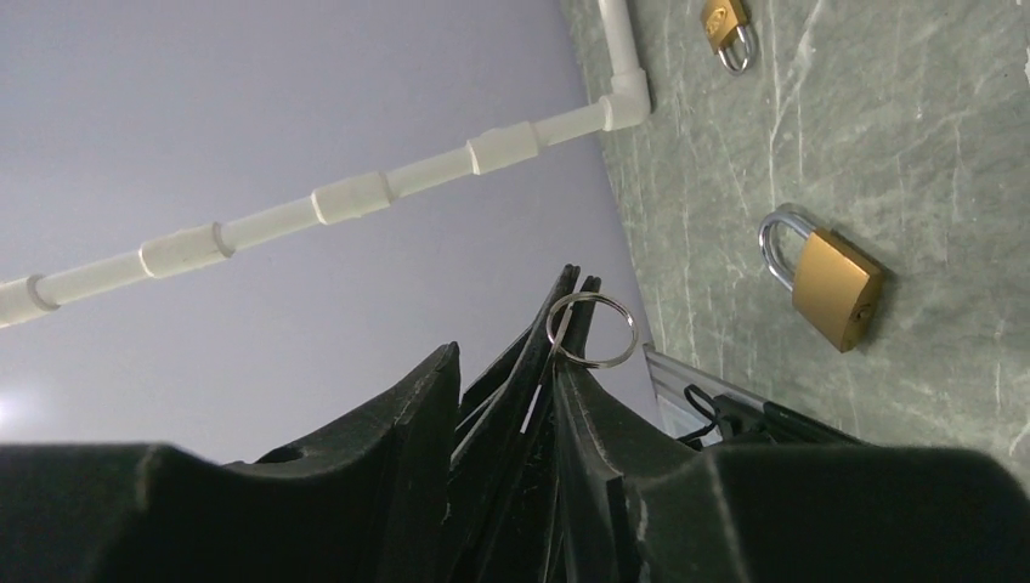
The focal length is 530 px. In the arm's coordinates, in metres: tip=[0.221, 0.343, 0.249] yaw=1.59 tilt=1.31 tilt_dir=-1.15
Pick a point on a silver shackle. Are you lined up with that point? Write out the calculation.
Silver shackle: at (781, 218)
Where the gripper would land if lowered vertically: (568, 336)
Gap right in the image ≈ -0.076 m, after correcting for the viewing angle (in raw pixels, the point is right of the landing spot)
Gap up in the image ≈ -0.185 m, after correcting for the viewing angle (in raw pixels, the point is above the landing spot)
Image right, in the arm's axes = (cos(yaw), sin(yaw)) = (cos(1.59), sin(1.59)) = (-0.019, 1.000)
Image up, in the arm's axes = (-sin(yaw), cos(yaw)) = (-1.000, -0.019)
Move = gap right · image right + gap up · image up = -0.076 · (-0.019, 1.000) + (-0.185) · (-1.000, -0.019) = (0.186, -0.072) m
Target = tip + move = (0.221, 0.343) + (0.186, -0.072) = (0.407, 0.271) m
Distance to move = √(0.186² + (-0.072)²) = 0.199 m
Lined up (within 0.02 m)? 0.199 ≥ 0.02, so no
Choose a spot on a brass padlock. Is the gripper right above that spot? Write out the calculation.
Brass padlock: at (835, 286)
Where the gripper would land if lowered vertically: (568, 336)
Gap right in the image ≈ -0.016 m, after correcting for the viewing angle (in raw pixels, the point is right of the landing spot)
Gap up in the image ≈ -0.160 m, after correcting for the viewing angle (in raw pixels, the point is above the landing spot)
Image right, in the arm's axes = (cos(yaw), sin(yaw)) = (cos(1.59), sin(1.59)) = (-0.019, 1.000)
Image up, in the arm's axes = (-sin(yaw), cos(yaw)) = (-1.000, -0.019)
Move = gap right · image right + gap up · image up = -0.016 · (-0.019, 1.000) + (-0.160) · (-1.000, -0.019) = (0.160, -0.013) m
Target = tip + move = (0.221, 0.343) + (0.160, -0.013) = (0.381, 0.330) m
Distance to move = √(0.160² + (-0.013)²) = 0.161 m
Lined up (within 0.02 m)? 0.161 ≥ 0.02, so no
